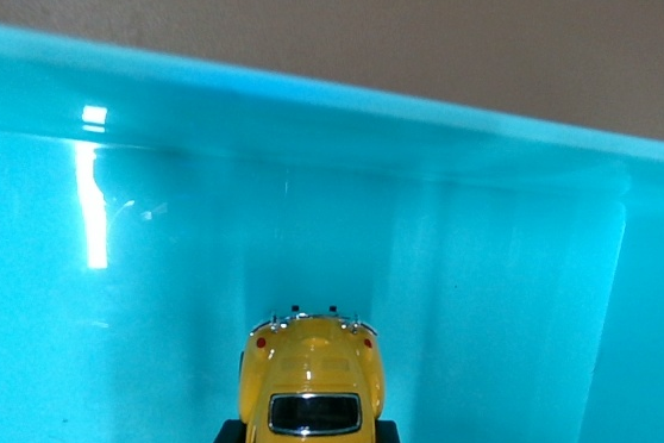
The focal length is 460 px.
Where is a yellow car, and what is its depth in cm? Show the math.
Pixel: (312, 380)
Opposite edges: (246, 432), (374, 432)
Span in the image = 374 - 246 = 128 px
Real span ≈ 3.7 cm
Distance from the camera = focal length * real span / span in the image = 460 * 3.7 / 128 = 13.3 cm
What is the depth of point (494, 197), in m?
0.20
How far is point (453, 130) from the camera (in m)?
0.10
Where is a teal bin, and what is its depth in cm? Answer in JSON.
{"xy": [150, 201], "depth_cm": 16.3}
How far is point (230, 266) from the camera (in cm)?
17.7
